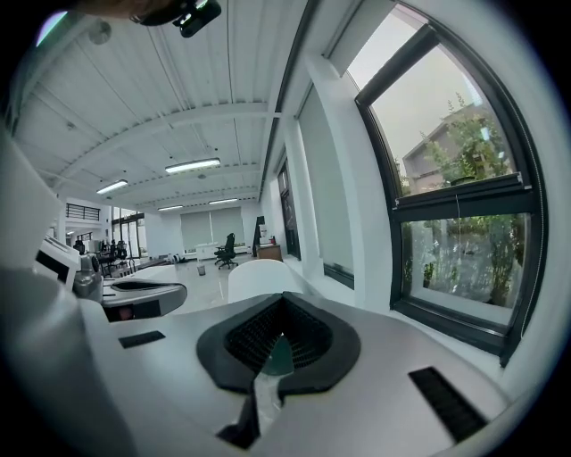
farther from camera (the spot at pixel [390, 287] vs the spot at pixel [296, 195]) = spot at pixel [296, 195]
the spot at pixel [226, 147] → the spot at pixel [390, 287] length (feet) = 11
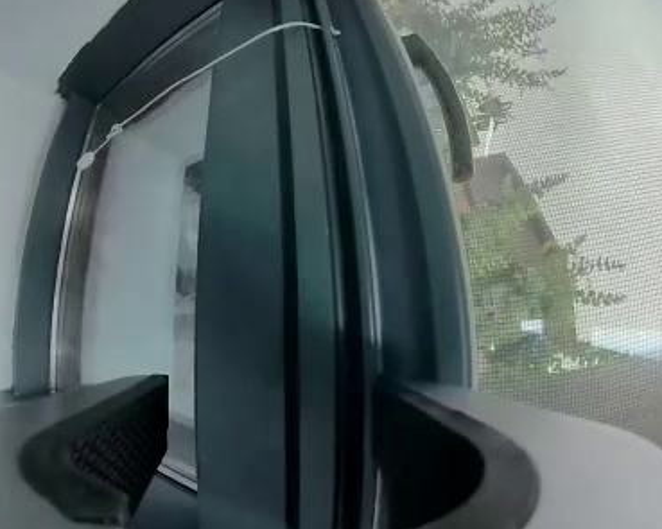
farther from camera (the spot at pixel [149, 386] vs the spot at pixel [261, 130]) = spot at pixel [261, 130]
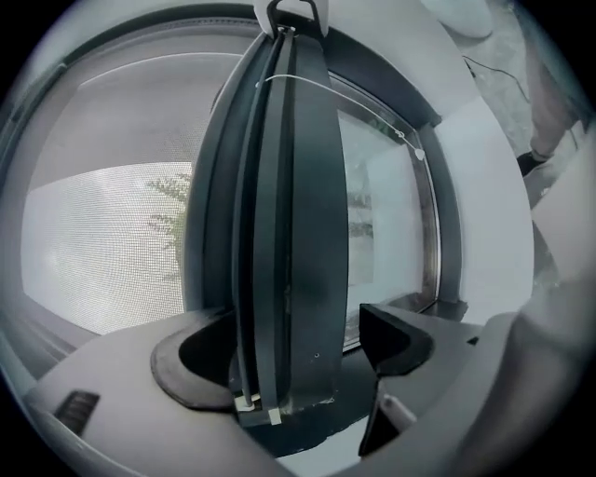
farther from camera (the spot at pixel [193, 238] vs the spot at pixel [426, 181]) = spot at pixel [426, 181]
